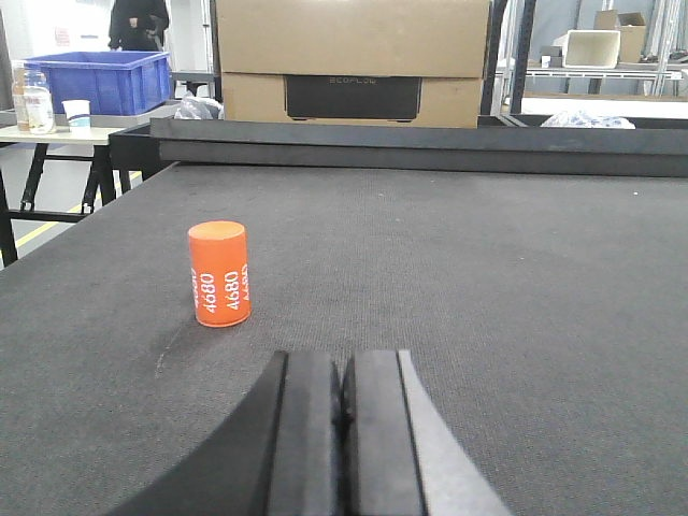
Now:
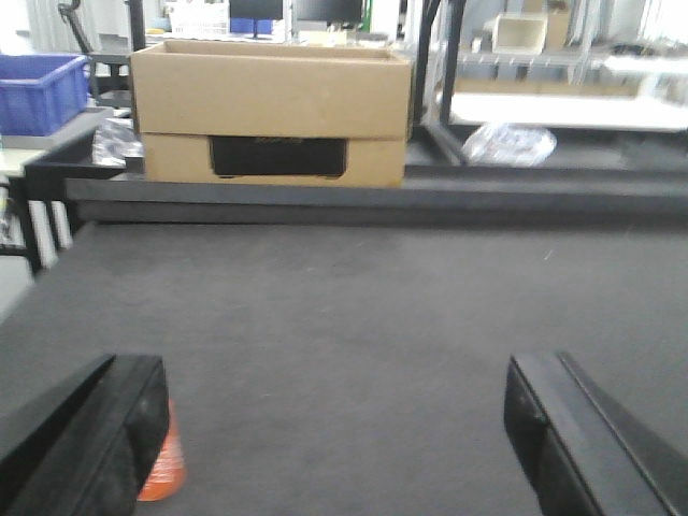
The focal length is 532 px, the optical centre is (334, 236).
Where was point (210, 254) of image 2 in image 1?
[281, 184]
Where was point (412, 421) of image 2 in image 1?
[489, 294]
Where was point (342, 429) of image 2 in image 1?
[415, 295]
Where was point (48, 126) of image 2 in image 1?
[133, 109]
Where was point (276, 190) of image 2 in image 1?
[347, 131]
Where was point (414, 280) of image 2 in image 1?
[489, 204]
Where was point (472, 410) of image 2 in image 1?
[555, 290]
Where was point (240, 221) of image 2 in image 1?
[310, 164]
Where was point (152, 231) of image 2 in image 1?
[226, 169]
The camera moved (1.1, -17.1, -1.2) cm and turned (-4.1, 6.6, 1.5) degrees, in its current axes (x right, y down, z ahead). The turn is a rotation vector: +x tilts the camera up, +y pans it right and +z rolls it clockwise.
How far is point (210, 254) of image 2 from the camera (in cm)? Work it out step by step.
In image 1: (281, 184)
Lens distortion: small
Corrected for the turn = (281, 184) rotated by (4.1, -6.6, -1.5) degrees = (215, 146)
Parallax in y = 146 - 254 = -108 px
Pixels from centre = 146 - 236 = -90 px
Depth = (focal length * move down - pixels from centre * move ahead) / parallax = (532 * (-17.1) - (-90) * (-1.2)) / (-108) = (-9097.2 - 108) / (-108) = -9205.2 / (-108) = 85.2 cm
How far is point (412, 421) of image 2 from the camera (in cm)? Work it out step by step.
In image 1: (489, 294)
Lens distortion: small
Corrected for the turn = (489, 294) rotated by (4.1, -6.6, -1.5) degrees = (425, 252)
Parallax in y = 252 - 421 = -169 px
Pixels from centre = 252 - 236 = 16 px
Depth = (focal length * move down - pixels from centre * move ahead) / parallax = (532 * (-17.1) - 16 * (-1.2)) / (-169) = (-9097.2 - (-19.2)) / (-169) = -9078 / (-169) = 53.7 cm
